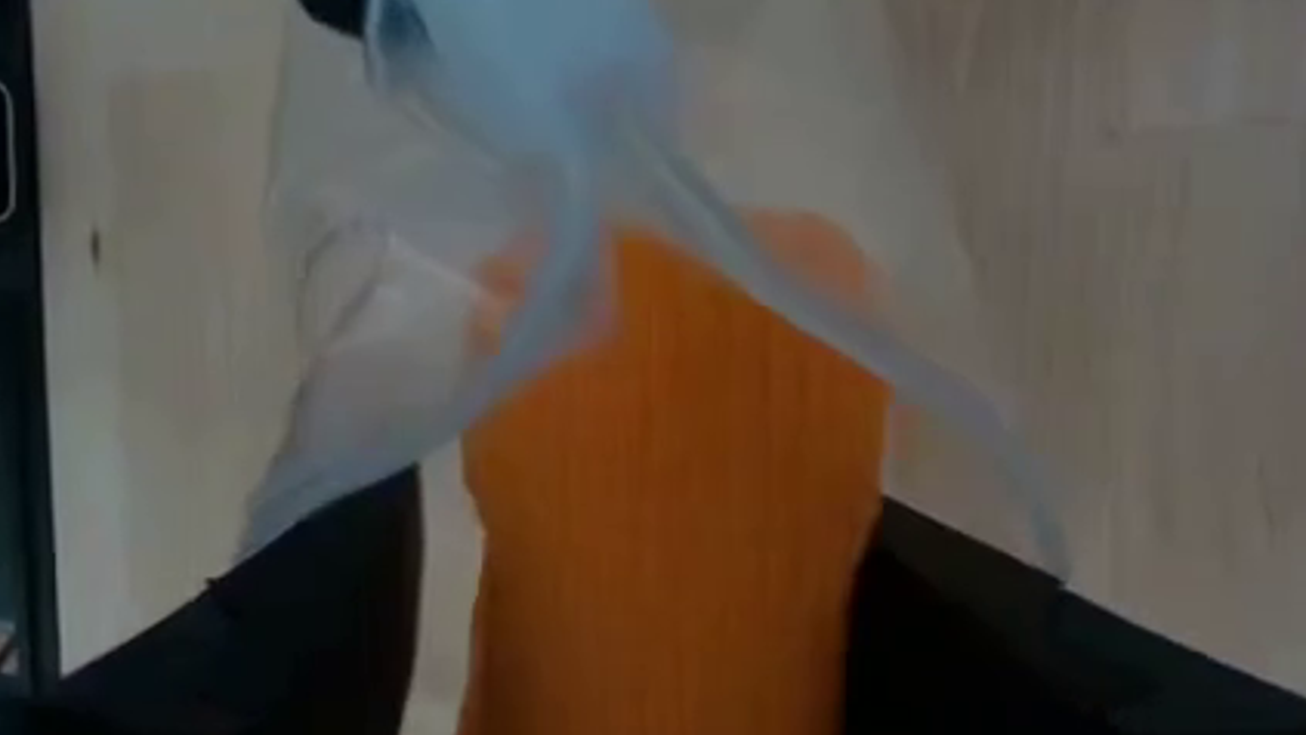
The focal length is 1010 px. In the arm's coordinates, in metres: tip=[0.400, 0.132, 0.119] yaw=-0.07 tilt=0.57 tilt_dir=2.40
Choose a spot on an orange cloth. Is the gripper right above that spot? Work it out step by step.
Orange cloth: at (662, 504)
Going straight down, the gripper lands at: (605, 492)
Gap right in the image ~ 0.014 m
Gap up in the image ~ 0.004 m
Image right, in the arm's axes = (cos(yaw), sin(yaw)) = (cos(-0.07), sin(-0.07)) = (0.998, -0.070)
Image up, in the arm's axes = (-sin(yaw), cos(yaw)) = (0.070, 0.998)
Move = gap right * image right + gap up * image up = 0.014 * (0.998, -0.070) + 0.004 * (0.070, 0.998) = (0.014, 0.003) m
Target = tip + move = (0.400, 0.132) + (0.014, 0.003) = (0.414, 0.135) m
Distance to move = sqrt(0.014**2 + 0.003**2) = 0.014 m
Lined up (within 0.02 m)? 0.014 < 0.02, so yes
